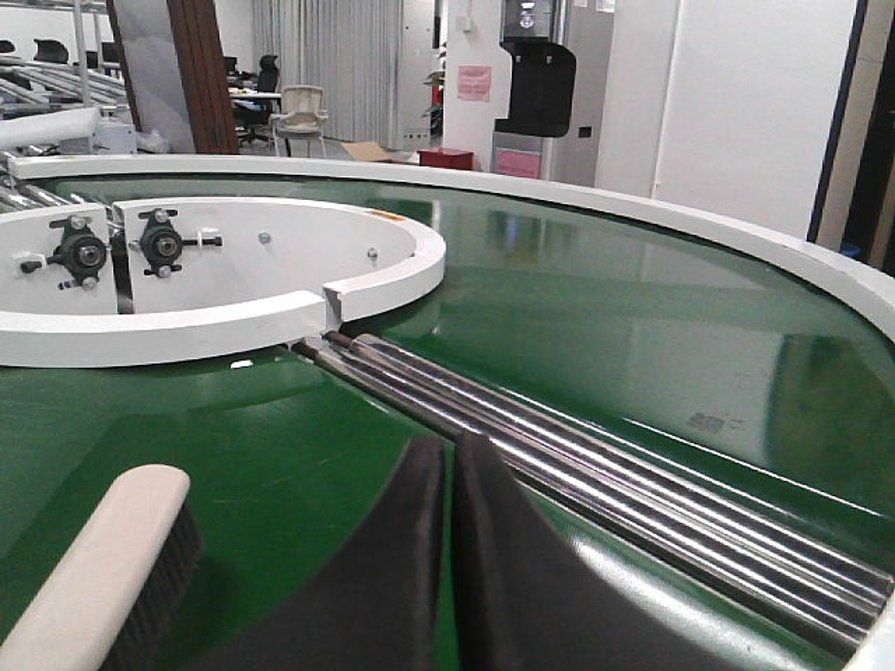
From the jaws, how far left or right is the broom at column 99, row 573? left 13.6 centimetres
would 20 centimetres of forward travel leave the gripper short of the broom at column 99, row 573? nope
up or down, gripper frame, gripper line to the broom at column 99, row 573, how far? down 12.4 centimetres
